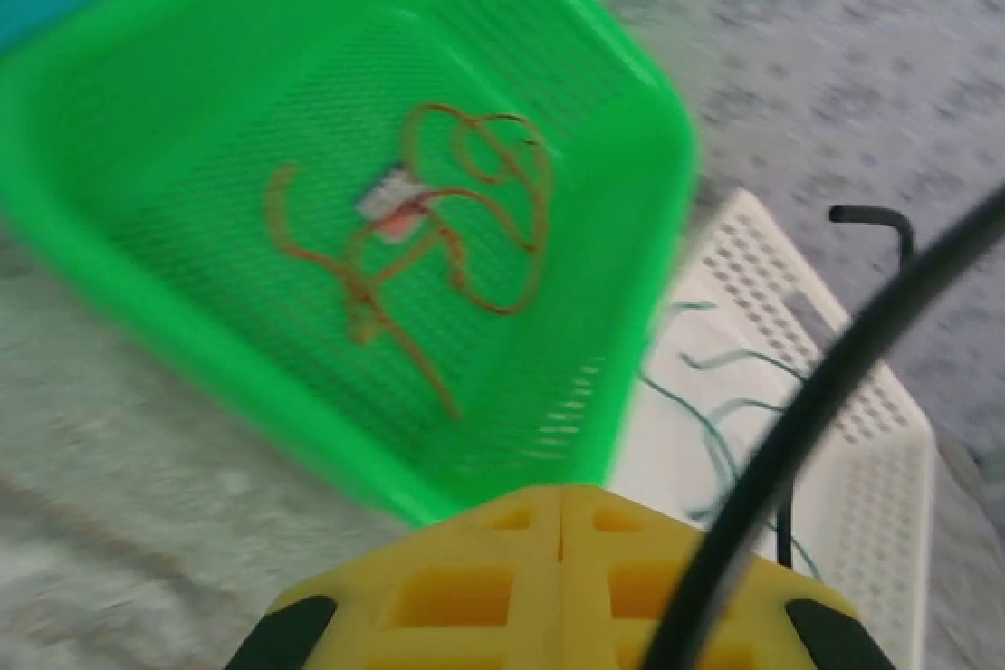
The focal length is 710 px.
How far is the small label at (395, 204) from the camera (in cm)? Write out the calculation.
True span ≈ 3.4 cm
Endpoints: (375, 184), (417, 226)
Span in the image = √((417 − 375)² + (226 − 184)²) = 59 px
Distance from the camera = focal length × true span / span in the image = 710 × 3.4 / 59 = 40.9 cm
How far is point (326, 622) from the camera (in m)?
0.060
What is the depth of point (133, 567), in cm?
25.7
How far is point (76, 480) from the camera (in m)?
0.259
